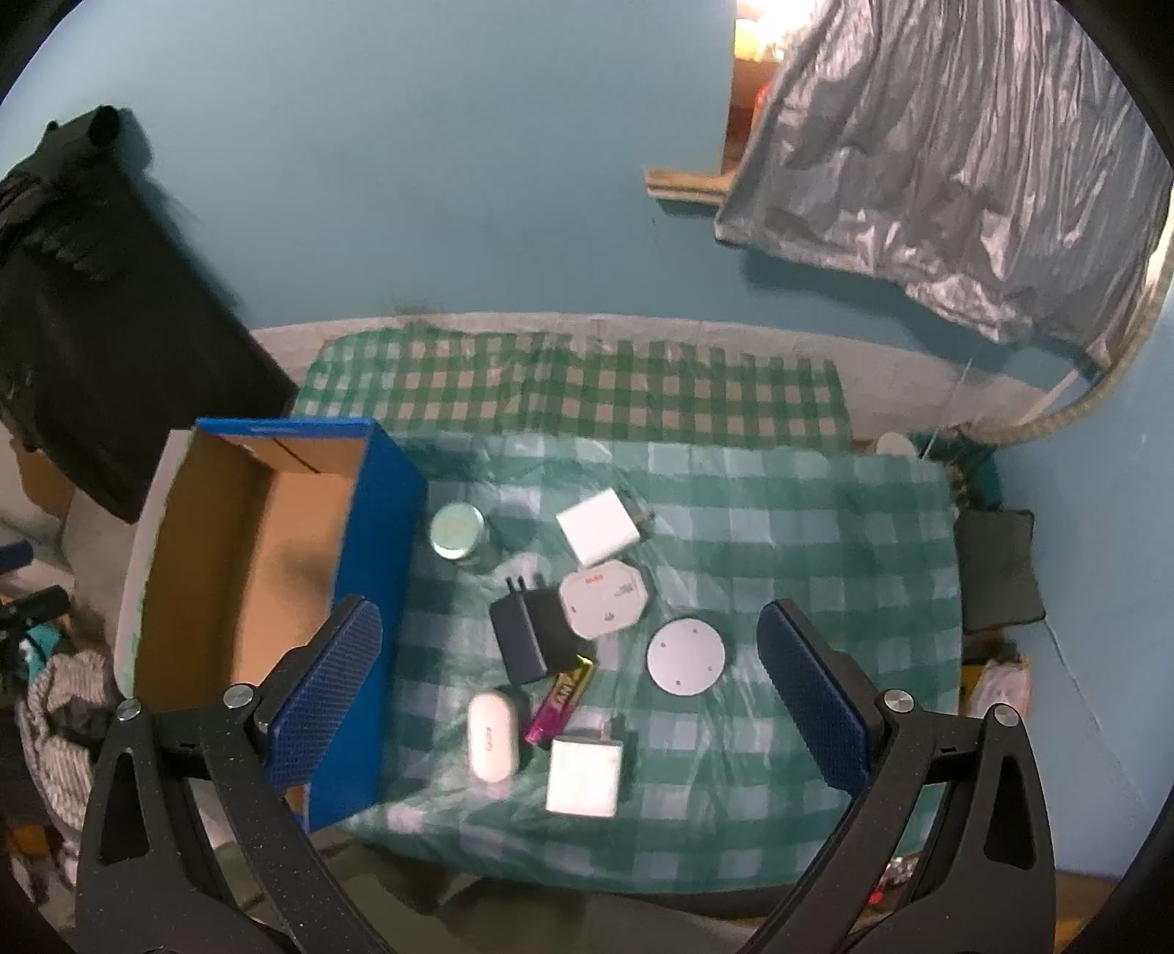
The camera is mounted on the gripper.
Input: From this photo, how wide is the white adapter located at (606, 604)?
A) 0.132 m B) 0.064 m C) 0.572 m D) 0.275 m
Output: B
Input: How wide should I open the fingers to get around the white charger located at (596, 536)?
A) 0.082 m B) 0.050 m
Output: B
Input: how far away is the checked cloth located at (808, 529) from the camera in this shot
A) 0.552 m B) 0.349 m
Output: B
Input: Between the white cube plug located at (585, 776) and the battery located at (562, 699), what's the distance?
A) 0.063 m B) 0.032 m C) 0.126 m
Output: A
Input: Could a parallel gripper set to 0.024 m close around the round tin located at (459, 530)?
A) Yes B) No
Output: B
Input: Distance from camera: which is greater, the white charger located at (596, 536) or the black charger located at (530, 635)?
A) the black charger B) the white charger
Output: B
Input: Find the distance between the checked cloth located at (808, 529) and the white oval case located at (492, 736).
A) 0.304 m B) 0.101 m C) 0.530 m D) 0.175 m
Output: A
